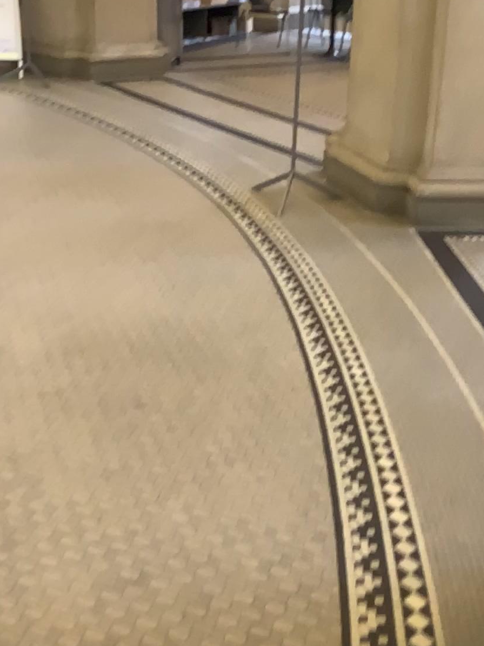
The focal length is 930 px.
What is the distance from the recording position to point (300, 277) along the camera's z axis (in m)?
3.98

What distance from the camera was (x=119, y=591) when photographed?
222cm

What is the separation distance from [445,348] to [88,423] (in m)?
1.32

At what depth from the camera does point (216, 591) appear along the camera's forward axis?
7.27 ft

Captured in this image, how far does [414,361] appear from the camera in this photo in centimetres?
329

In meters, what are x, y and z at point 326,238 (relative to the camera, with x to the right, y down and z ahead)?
(0.41, -0.41, 4.46)

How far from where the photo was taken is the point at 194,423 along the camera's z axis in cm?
290

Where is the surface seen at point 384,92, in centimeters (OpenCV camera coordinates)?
(74, -121, 478)

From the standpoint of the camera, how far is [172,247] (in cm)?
429

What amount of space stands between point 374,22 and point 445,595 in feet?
11.1

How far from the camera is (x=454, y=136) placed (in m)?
4.57

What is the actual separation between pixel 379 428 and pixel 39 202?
259 cm

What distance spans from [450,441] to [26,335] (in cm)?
156

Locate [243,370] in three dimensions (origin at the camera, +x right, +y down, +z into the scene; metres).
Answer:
(0.00, 0.16, 3.22)

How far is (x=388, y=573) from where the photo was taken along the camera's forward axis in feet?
7.44

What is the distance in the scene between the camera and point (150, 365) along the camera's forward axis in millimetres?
3233
